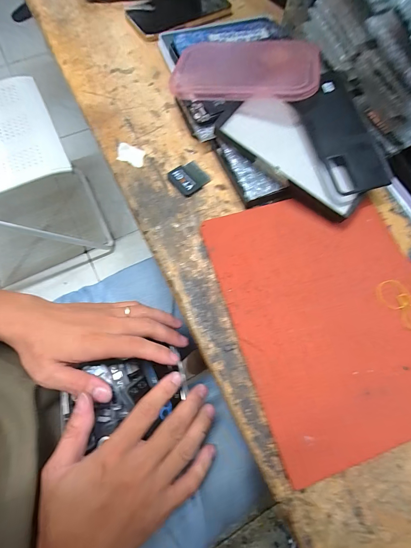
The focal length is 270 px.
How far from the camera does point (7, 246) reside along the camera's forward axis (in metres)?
1.003

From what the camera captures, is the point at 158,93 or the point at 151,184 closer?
the point at 151,184

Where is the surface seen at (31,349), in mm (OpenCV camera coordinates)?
(-171, 74, 267)

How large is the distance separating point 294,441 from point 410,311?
0.540ft

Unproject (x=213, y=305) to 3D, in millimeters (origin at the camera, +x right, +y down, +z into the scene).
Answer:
(8, 31, 268)

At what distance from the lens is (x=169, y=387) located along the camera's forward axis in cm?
27.1

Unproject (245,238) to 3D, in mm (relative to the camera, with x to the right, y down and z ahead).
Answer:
(43, -38, 289)

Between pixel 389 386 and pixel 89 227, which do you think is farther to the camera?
pixel 89 227

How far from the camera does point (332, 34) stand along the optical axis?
313mm

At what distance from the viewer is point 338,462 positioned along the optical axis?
0.219 metres

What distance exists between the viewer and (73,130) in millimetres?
1159

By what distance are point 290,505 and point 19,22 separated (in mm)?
1827

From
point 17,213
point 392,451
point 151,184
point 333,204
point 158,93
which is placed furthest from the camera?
point 17,213

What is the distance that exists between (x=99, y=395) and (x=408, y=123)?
0.409 meters

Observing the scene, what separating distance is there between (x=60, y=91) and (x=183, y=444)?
4.765ft

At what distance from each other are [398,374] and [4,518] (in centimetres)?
34.3

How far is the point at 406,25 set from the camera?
8.90 inches

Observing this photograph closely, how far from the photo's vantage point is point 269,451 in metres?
0.225

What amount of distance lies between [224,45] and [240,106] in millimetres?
120

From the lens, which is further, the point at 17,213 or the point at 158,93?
the point at 17,213

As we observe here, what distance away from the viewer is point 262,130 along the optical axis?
1.009ft

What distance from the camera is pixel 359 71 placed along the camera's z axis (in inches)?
11.83

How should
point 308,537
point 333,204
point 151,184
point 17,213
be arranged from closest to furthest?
point 308,537
point 333,204
point 151,184
point 17,213
